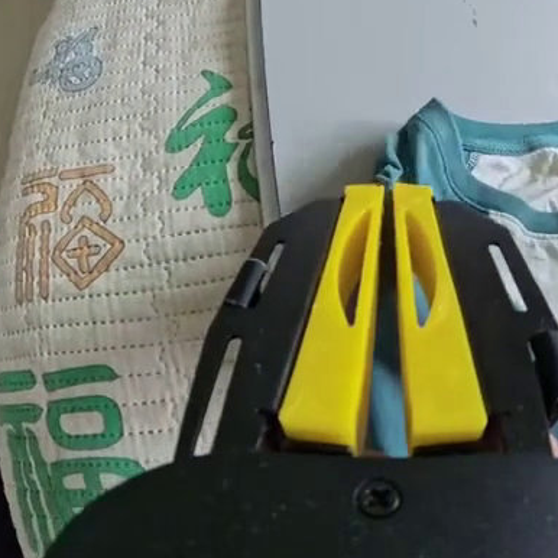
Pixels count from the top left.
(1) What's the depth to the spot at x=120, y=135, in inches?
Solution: about 9.0 inches
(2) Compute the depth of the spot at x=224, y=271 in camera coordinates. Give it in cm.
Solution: about 20.6 centimetres
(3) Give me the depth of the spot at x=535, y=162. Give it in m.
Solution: about 0.214 metres
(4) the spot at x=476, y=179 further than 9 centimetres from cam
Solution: yes
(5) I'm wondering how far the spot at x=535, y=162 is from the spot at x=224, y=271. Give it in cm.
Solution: about 20.1 centimetres
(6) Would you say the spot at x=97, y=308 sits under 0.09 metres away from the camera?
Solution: no
